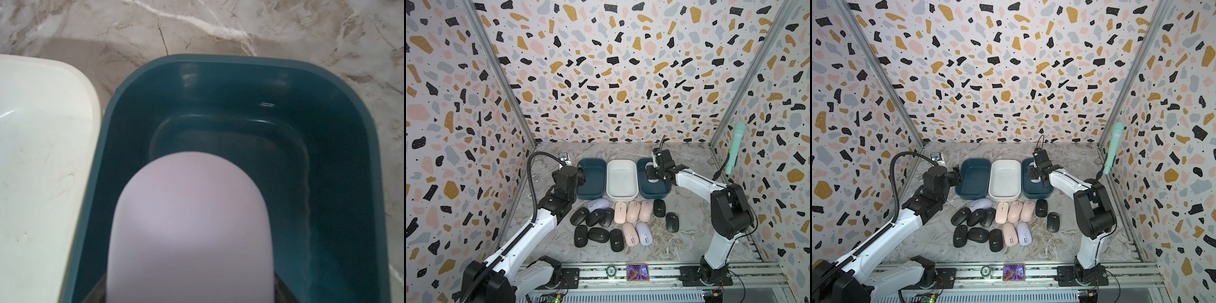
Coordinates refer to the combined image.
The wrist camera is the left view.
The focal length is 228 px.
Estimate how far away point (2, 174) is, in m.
0.21
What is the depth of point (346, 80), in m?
0.20
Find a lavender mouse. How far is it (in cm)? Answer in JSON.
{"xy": [187, 229], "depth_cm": 7.1}
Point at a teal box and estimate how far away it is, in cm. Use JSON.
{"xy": [222, 64], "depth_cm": 15.0}
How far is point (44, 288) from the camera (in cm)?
18.7
